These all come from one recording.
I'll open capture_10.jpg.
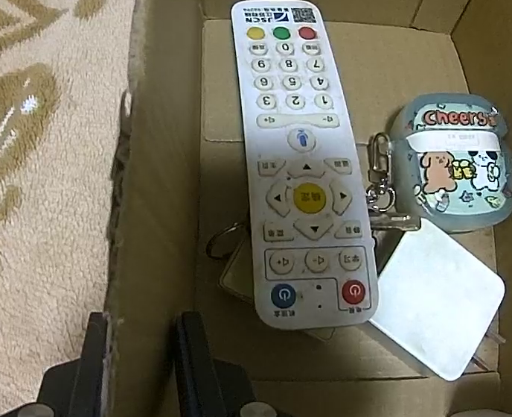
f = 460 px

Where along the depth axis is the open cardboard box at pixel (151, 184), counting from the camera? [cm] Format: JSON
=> {"answer_cm": 9.6}
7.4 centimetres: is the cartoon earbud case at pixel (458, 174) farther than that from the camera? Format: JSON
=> {"answer": true}
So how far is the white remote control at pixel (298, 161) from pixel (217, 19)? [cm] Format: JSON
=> {"answer_cm": 9.5}
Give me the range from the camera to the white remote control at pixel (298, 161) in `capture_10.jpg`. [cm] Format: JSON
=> {"answer_cm": 16.5}
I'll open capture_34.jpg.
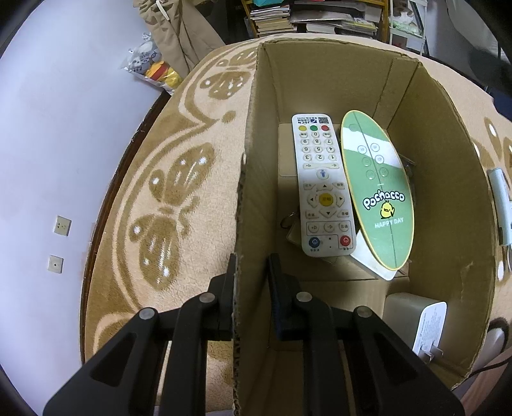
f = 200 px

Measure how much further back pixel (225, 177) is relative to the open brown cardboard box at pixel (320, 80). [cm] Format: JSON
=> {"answer_cm": 8.0}
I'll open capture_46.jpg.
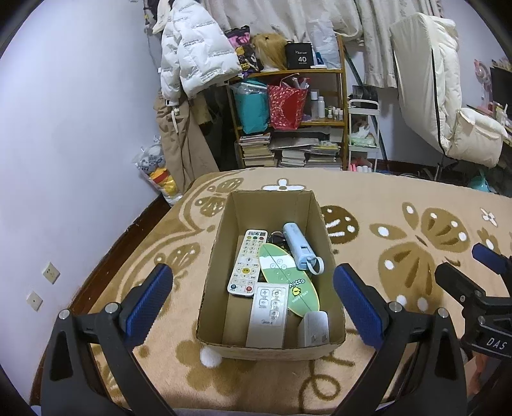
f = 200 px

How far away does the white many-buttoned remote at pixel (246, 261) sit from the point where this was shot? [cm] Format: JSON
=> {"answer_cm": 31.5}
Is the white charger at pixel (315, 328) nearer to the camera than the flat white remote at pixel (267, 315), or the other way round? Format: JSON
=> {"answer": "white charger"}
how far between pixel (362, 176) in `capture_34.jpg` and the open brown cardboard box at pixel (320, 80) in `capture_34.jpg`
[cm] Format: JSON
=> {"answer_cm": 9.4}
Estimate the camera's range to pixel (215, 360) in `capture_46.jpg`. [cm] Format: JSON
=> {"answer_cm": 21.5}
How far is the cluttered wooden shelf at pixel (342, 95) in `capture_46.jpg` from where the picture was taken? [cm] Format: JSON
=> {"answer_cm": 92.4}
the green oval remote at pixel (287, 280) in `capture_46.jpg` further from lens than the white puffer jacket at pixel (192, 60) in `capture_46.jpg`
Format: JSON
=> {"answer": false}
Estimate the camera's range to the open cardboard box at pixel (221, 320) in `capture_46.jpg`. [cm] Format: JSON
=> {"answer_cm": 23.4}
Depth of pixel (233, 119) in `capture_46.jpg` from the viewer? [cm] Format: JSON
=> {"answer_cm": 112.6}
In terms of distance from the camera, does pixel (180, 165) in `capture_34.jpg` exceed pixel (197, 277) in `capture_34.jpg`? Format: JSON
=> {"answer": true}
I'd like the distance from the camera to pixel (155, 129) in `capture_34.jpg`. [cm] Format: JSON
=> {"answer_cm": 31.8}
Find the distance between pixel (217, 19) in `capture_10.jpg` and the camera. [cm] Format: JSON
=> {"answer_cm": 21.4}
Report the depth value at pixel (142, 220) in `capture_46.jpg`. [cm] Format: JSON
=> {"answer_cm": 119.2}
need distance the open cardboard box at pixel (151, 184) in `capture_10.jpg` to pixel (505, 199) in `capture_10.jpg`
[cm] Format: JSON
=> {"answer_cm": 14.6}
